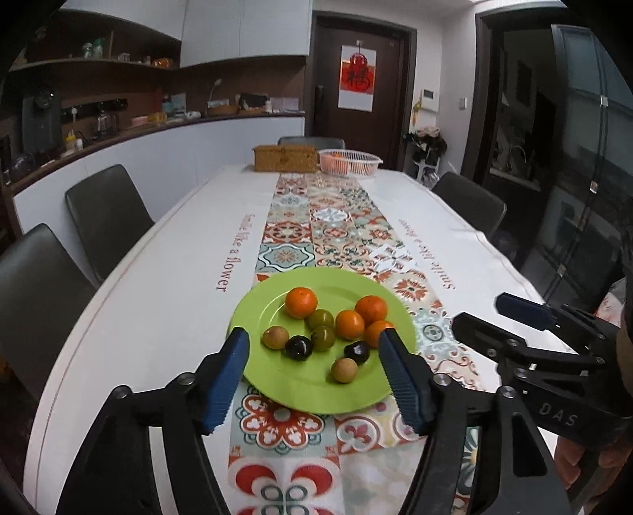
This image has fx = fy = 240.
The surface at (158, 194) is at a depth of one hundred sixteen centimetres.
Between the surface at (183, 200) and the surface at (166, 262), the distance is thirty-four centimetres.
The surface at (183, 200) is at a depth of sixty-four centimetres.
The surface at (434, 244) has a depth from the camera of forty-nine centimetres.
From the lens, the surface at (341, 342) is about twenty-seven centimetres away.
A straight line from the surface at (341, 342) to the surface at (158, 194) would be one hundred thirty-nine centimetres long.
